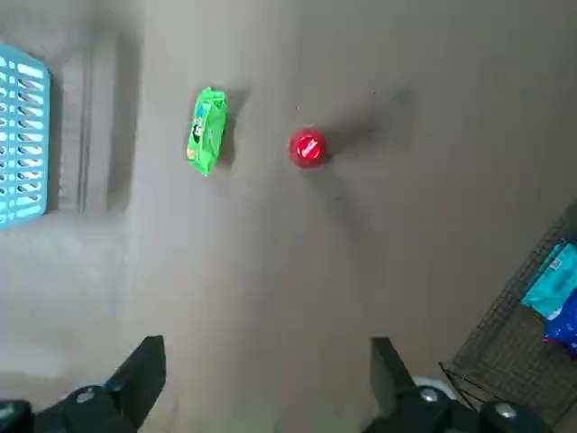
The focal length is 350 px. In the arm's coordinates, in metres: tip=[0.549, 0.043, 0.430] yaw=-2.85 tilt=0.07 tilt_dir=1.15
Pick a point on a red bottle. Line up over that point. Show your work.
Red bottle: at (307, 147)
Where the gripper would land: (296, 208)
Error right in the picture ≈ 0.018 m
Error up in the picture ≈ 0.092 m
Picture right, in the arm's axes = (cos(yaw), sin(yaw)) = (cos(-2.85), sin(-2.85)) = (-0.958, -0.287)
Picture up, in the arm's axes = (-sin(yaw), cos(yaw)) = (0.287, -0.958)
Move = error right * picture right + error up * picture up = 0.018 * (-0.958, -0.287) + 0.092 * (0.287, -0.958) = (0.009, -0.093) m
Goal = tip + move = (0.549, 0.043) + (0.009, -0.093) = (0.558, -0.050) m
Distance to move = sqrt(0.009^2 + (-0.093)^2) = 0.093 m
Lined up already (within 0.02 m)? 0.093 >= 0.02, so no
